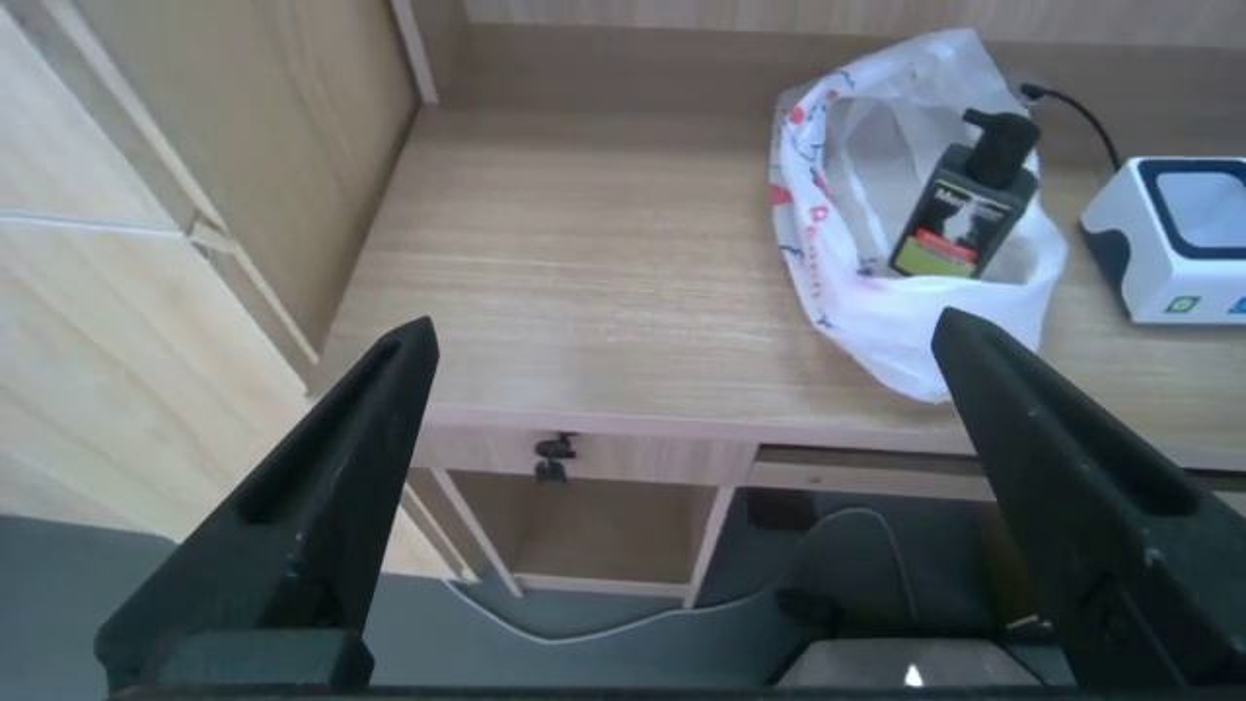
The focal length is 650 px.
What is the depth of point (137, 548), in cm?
112.4
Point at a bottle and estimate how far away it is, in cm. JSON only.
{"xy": [976, 197], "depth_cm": 41.8}
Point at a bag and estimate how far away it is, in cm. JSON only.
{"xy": [867, 125], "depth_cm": 58.8}
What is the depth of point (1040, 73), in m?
0.647
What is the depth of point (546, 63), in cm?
65.1
